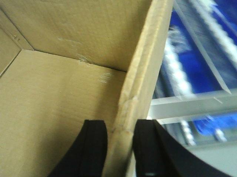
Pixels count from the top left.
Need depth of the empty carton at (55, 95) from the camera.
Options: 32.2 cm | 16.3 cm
32.2 cm
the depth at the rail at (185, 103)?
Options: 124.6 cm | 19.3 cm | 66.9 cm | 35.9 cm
35.9 cm
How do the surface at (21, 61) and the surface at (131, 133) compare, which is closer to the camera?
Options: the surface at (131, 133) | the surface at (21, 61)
the surface at (131, 133)
